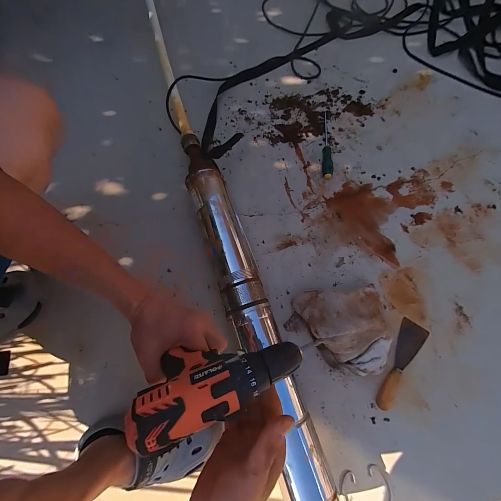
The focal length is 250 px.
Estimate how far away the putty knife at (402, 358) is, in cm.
51.8
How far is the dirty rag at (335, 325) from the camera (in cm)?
52.7
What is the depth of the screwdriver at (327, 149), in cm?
68.9
